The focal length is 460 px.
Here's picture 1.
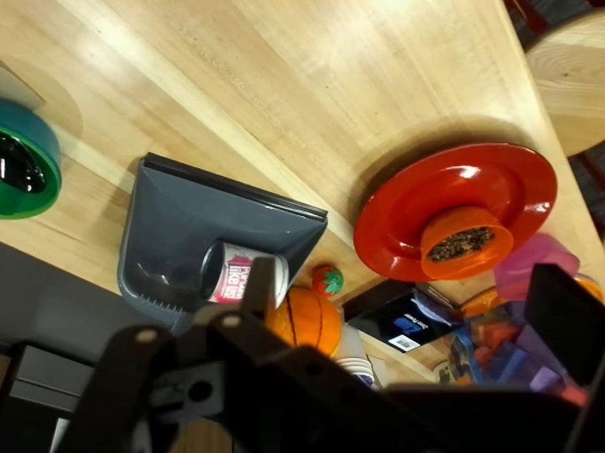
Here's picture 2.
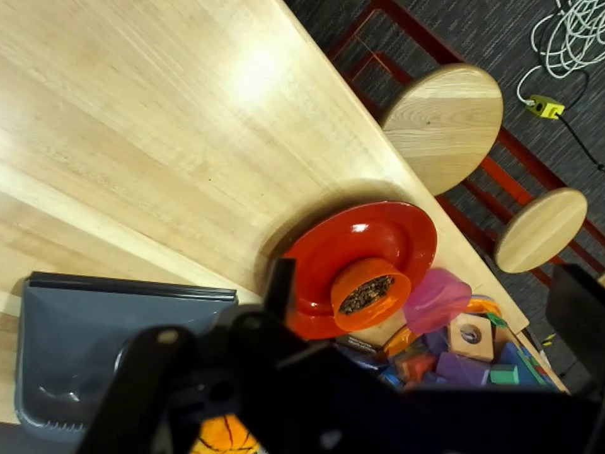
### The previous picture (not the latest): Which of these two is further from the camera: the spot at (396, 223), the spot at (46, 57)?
spot at (396, 223)

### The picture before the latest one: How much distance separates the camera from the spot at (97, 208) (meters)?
0.533

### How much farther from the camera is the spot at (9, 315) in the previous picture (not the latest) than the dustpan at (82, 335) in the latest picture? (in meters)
1.619

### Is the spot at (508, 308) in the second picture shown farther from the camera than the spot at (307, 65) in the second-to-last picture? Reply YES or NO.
YES.

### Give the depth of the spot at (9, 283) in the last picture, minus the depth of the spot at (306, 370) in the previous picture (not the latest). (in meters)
0.385

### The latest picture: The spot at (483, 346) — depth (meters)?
0.787

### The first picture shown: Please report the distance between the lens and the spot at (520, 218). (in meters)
0.599

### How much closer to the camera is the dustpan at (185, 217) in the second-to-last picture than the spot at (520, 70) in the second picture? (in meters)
1.329

